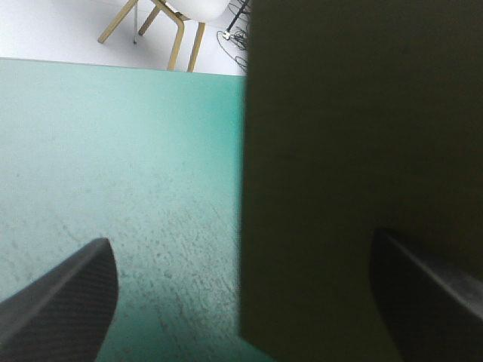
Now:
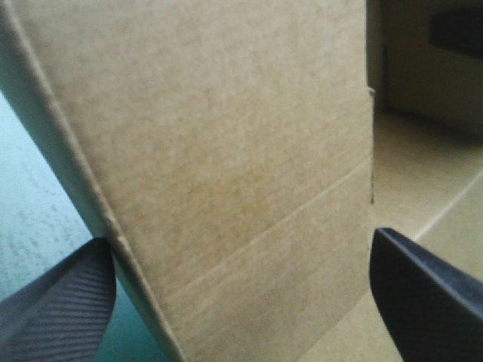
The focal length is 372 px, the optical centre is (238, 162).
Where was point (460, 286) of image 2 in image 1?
on the gripper
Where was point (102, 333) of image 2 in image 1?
on the gripper
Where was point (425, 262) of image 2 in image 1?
on the gripper
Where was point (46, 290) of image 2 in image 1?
on the gripper
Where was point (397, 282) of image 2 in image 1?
on the gripper
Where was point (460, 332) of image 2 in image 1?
on the gripper
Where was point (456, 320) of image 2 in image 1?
on the gripper
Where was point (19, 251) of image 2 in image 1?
out of view
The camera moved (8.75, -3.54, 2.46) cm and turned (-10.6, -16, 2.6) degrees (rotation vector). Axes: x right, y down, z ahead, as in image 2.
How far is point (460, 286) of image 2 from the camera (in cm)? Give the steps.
Match in image 1: it moves with the camera, so can't triangulate
Depth ≈ 8.2 cm
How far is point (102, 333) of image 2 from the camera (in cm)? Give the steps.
Match in image 1: it moves with the camera, so can't triangulate
Depth ≈ 10.9 cm
